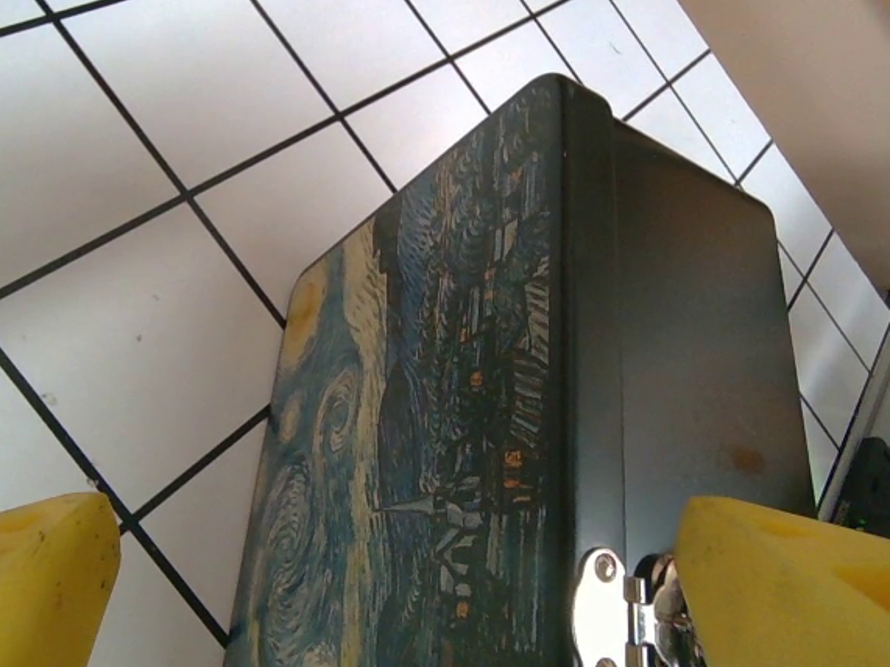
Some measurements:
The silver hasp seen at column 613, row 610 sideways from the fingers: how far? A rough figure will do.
4 centimeters right.

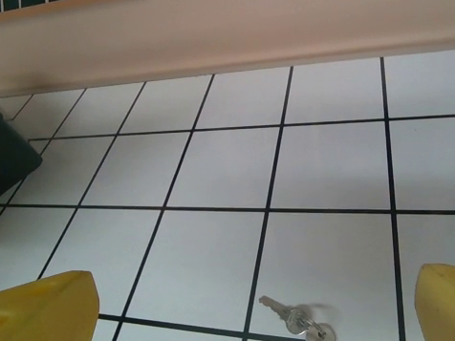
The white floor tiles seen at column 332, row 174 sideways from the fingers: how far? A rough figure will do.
7 centimeters right.

